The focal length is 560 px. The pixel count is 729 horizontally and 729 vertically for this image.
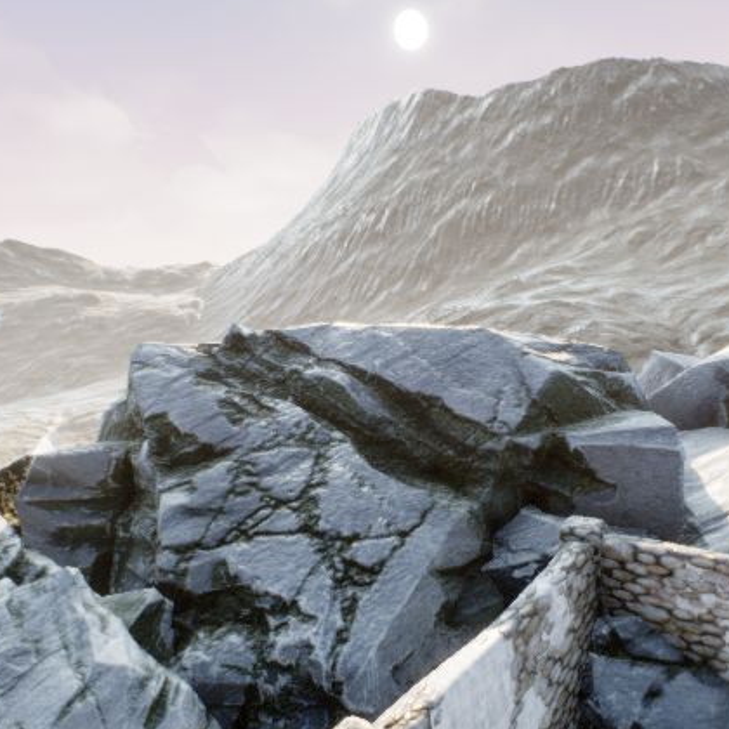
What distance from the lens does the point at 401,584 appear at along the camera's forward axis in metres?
9.32

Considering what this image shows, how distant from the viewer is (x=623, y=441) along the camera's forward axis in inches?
446

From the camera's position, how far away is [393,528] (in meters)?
10.3

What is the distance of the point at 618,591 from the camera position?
9151 mm

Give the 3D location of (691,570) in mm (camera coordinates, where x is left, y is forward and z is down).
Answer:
(-5337, 8365, 3358)

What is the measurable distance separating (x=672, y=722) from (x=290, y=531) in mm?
7222

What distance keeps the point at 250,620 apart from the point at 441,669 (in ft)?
14.7

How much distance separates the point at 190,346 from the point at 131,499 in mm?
4489

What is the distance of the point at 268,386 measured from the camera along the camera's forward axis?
15118 millimetres

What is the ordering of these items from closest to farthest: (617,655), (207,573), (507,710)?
1. (507,710)
2. (617,655)
3. (207,573)

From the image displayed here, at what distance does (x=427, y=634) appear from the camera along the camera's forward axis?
9253 millimetres

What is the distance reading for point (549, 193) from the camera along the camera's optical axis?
7680 cm

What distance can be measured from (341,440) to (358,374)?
2.34 meters

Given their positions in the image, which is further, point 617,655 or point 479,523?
point 479,523

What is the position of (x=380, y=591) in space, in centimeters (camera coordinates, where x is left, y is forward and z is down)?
(-30, 932, 391)

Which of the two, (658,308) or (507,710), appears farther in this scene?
(658,308)

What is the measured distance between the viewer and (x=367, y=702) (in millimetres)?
8273

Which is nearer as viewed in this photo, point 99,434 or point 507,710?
point 507,710

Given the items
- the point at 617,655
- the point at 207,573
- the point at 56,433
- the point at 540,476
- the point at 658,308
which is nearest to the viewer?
the point at 617,655

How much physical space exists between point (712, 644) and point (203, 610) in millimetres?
8855

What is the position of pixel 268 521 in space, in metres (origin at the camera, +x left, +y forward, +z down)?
(1.85, 10.95, 3.11)

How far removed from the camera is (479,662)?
6.68m

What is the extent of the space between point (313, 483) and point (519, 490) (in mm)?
4505
